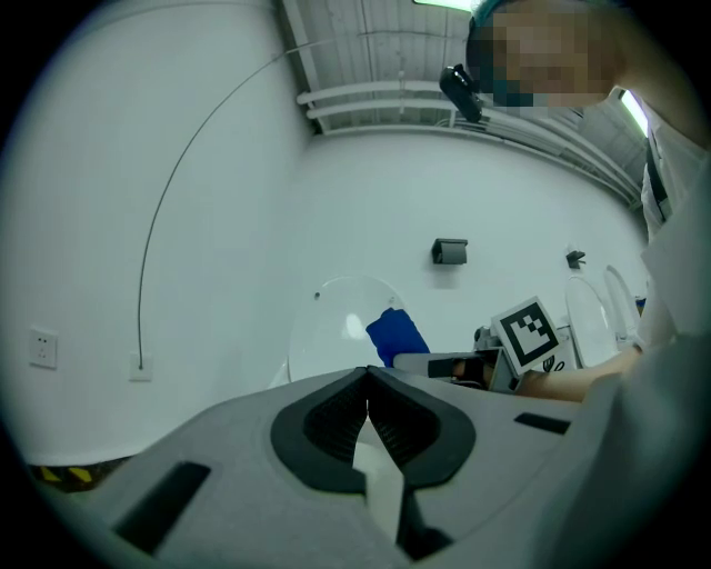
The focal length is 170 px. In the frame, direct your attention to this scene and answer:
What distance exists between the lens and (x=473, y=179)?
3.419 feet

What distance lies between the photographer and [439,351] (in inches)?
28.31

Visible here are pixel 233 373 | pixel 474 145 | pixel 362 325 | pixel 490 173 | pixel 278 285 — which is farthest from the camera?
pixel 474 145

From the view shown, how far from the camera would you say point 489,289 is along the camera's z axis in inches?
30.67

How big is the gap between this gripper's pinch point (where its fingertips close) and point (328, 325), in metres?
0.43

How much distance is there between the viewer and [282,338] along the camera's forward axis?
84.0 centimetres

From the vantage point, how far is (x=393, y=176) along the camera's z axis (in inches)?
44.12

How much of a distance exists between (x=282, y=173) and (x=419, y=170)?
105.3 cm

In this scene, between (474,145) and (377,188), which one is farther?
(474,145)

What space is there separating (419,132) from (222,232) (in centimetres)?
195.1

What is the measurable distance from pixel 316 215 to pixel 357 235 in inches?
13.60

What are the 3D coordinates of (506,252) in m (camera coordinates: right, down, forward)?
(0.905, -0.192, 0.830)

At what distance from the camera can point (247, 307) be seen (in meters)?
0.84

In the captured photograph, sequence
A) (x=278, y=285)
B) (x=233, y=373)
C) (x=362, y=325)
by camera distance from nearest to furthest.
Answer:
(x=362, y=325) < (x=233, y=373) < (x=278, y=285)

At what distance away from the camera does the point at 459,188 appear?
1023 millimetres

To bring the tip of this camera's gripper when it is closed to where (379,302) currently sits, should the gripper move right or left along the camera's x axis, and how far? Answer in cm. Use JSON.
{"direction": "right", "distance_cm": 6.0}

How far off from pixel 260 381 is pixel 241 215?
92.0cm

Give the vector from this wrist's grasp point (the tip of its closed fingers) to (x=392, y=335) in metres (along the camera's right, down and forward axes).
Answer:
(0.038, 0.016, 0.109)

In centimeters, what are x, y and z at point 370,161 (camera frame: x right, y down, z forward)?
(9.6, -101.5, 121.0)

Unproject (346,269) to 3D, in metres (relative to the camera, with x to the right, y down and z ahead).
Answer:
(-0.071, -0.080, 0.920)

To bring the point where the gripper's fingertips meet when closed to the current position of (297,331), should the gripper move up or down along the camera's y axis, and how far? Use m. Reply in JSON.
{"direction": "down", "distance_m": 0.092}

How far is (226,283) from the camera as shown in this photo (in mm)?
696

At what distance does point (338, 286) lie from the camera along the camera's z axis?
56.8cm

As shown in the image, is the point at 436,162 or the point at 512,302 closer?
the point at 512,302

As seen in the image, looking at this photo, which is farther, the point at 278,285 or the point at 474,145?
the point at 474,145

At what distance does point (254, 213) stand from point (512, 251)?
1.60 meters

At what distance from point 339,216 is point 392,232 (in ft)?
1.21
